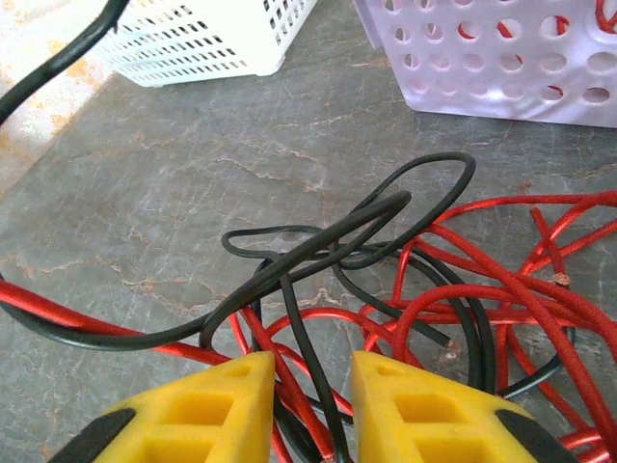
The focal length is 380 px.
3D distance between the point at x=367, y=394 and the point at x=46, y=136: 611 millimetres.
distance camera to the point at x=344, y=362: 156 millimetres.
line length the point at x=344, y=362 to the point at x=435, y=134: 123 millimetres.
